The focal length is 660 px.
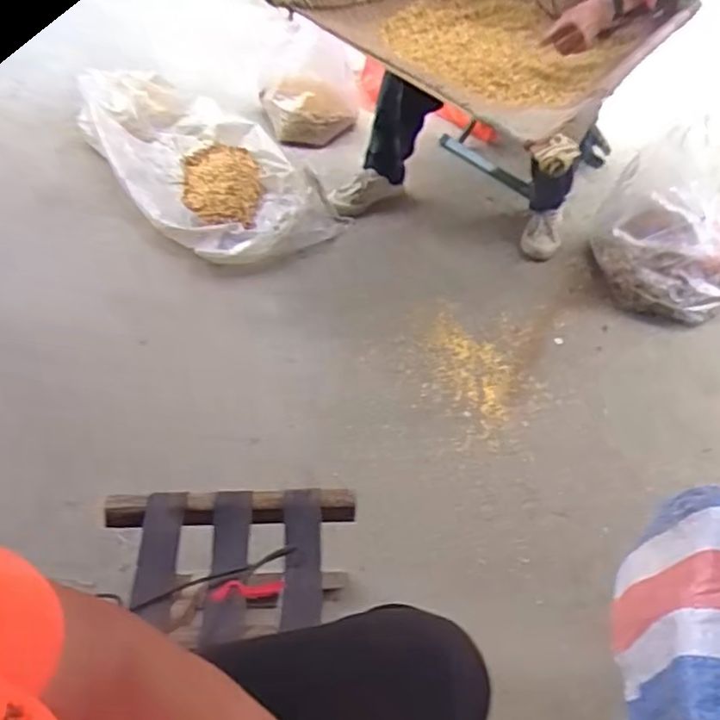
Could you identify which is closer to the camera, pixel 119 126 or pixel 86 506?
pixel 86 506

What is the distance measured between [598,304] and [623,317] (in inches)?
2.34

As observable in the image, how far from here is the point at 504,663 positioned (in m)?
0.994

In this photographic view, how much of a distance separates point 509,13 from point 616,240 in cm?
54.0

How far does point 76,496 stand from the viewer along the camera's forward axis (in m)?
1.093

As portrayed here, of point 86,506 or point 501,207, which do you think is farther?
point 501,207

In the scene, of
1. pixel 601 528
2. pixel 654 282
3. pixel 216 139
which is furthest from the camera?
pixel 216 139

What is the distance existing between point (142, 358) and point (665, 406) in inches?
41.24

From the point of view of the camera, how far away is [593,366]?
4.553ft

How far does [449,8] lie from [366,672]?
125.4 cm

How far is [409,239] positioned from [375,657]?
3.668ft

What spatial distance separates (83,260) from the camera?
1.508m

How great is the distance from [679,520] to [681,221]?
0.934 meters

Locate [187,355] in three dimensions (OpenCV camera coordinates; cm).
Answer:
(-34.9, -1.0, 133.4)

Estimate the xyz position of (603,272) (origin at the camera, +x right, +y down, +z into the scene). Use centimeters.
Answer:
(56.1, -20.2, 152.2)

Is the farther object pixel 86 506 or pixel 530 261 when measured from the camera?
pixel 530 261

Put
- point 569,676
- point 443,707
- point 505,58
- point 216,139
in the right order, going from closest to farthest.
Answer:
point 443,707
point 569,676
point 505,58
point 216,139

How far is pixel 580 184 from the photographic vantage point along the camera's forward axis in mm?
1779

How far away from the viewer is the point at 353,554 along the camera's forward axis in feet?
3.455

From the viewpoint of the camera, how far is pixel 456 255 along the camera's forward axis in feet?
5.052

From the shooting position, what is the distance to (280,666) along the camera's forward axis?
545mm

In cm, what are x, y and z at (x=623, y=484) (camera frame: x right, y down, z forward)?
(47.4, 22.4, 118.7)

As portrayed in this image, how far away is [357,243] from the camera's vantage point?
1514mm
